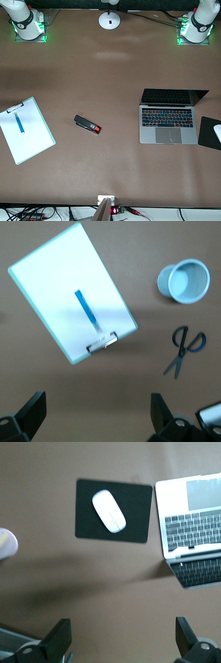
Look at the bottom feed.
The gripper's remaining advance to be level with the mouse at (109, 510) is 12.8 inches.
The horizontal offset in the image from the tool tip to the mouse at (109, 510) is 2.3 inches left.
